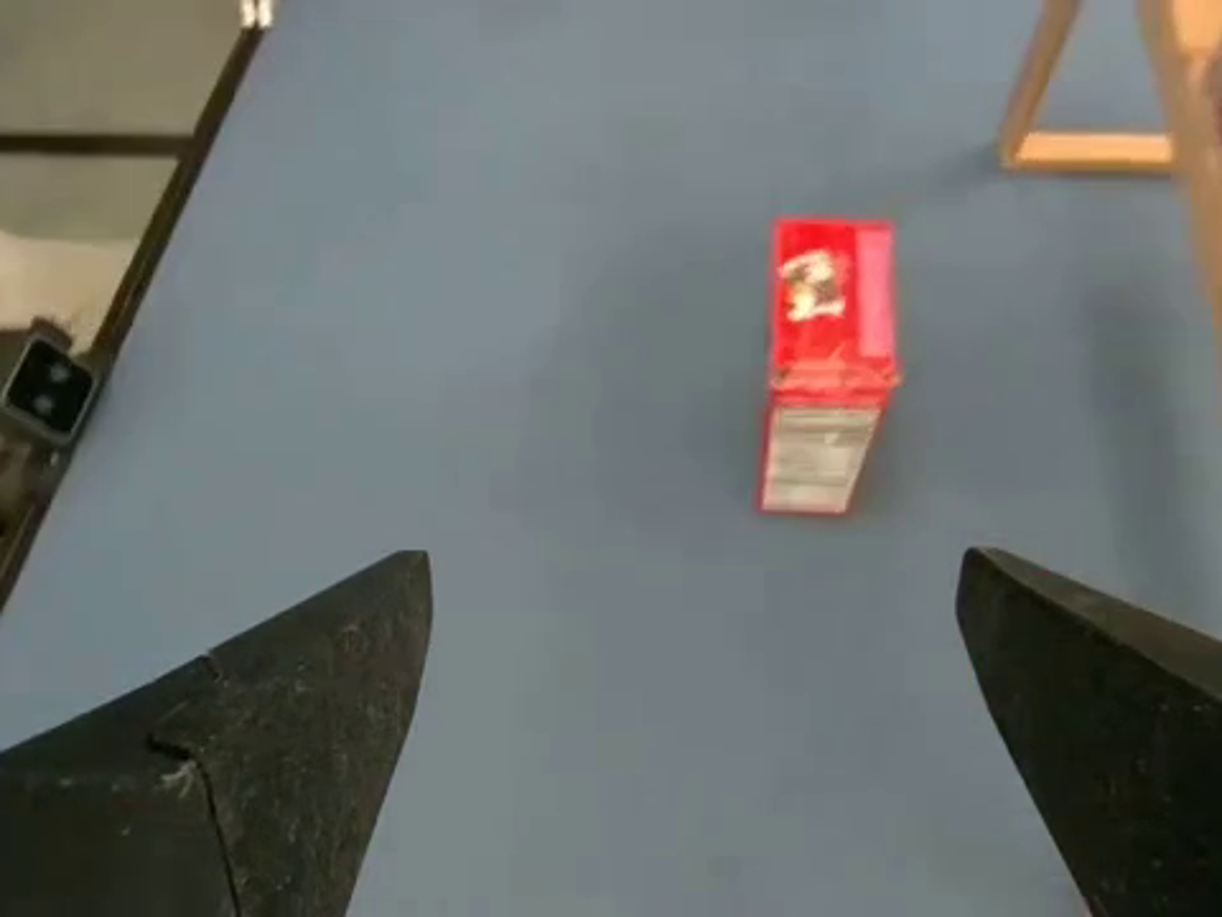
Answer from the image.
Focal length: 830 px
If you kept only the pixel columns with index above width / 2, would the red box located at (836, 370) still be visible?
yes
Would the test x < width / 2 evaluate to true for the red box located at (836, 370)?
no
